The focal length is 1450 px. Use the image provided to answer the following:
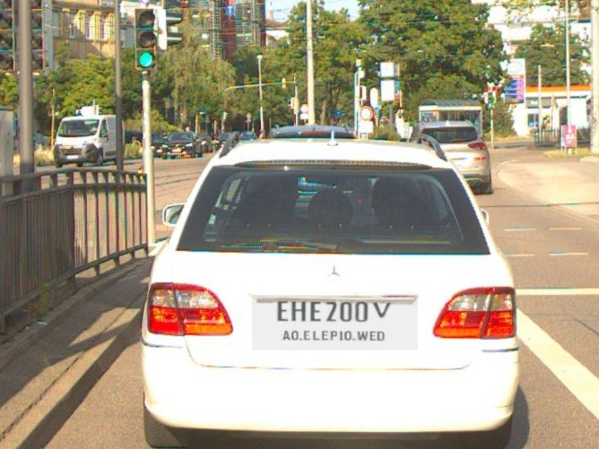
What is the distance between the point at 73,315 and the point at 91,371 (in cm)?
229

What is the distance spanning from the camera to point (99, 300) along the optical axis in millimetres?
11917

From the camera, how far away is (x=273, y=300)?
236 inches

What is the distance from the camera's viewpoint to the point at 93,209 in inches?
530

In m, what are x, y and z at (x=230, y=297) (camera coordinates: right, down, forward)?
(-0.28, 0.28, 5.98)

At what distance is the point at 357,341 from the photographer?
6173 mm

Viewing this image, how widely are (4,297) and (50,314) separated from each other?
1.12 m

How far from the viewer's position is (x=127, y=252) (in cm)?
1584

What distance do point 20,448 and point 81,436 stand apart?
0.80m

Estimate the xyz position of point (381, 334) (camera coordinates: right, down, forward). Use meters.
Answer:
(0.34, 0.44, 6.09)

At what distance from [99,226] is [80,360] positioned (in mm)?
4726

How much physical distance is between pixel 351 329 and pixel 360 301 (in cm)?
14

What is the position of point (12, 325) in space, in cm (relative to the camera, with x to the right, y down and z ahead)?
(-194, 64, 989)

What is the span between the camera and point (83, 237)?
504 inches

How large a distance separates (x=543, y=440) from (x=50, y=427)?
7.92ft

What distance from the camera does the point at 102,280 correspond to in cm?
1299

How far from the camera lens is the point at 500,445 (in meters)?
6.34

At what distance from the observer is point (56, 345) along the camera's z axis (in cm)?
963
